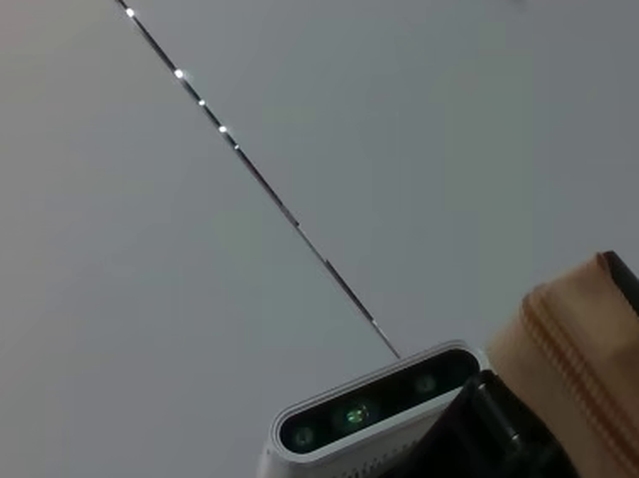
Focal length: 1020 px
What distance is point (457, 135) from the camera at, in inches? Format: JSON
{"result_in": 30.9}
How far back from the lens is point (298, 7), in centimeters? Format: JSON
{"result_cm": 78.6}
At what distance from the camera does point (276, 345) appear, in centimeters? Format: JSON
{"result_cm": 79.1}
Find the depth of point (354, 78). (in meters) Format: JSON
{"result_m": 0.786}
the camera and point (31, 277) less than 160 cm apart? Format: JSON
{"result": true}
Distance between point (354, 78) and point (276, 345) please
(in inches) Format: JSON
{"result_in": 8.4}
